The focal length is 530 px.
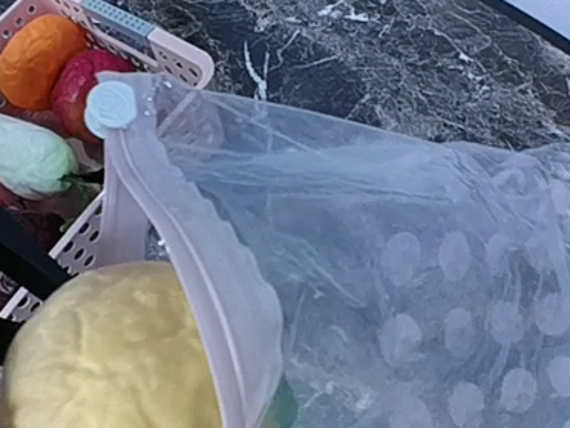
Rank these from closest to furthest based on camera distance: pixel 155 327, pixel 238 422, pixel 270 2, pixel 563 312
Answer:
pixel 238 422
pixel 155 327
pixel 563 312
pixel 270 2

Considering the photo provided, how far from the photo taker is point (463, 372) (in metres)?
0.306

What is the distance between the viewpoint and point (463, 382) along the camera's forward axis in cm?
30.4

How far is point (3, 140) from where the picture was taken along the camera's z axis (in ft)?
1.150

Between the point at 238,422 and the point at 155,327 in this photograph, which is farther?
the point at 155,327

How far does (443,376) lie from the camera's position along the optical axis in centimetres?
30.6

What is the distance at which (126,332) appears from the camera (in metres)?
0.107

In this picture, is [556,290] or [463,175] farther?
[463,175]

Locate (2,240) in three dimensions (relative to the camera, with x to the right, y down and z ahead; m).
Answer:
(-0.086, 0.008, 0.145)

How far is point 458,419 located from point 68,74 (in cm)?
35.9

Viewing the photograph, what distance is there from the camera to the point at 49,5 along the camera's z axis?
390 mm

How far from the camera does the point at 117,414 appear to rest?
9.8 centimetres

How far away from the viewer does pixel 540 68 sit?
38.7 cm

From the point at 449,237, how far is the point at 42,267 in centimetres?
25.9

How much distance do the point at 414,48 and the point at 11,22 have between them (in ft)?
1.092

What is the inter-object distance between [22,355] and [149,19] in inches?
16.29

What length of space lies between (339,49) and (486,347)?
254 millimetres

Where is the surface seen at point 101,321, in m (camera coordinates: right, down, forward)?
(-0.040, 0.024, 0.108)

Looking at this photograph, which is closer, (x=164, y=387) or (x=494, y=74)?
(x=164, y=387)

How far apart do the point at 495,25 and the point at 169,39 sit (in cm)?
27.3

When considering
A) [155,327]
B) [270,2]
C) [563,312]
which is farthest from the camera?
[270,2]

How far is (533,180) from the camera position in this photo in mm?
350

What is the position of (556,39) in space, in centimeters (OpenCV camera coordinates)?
(23.9, -14.9, 40.0)
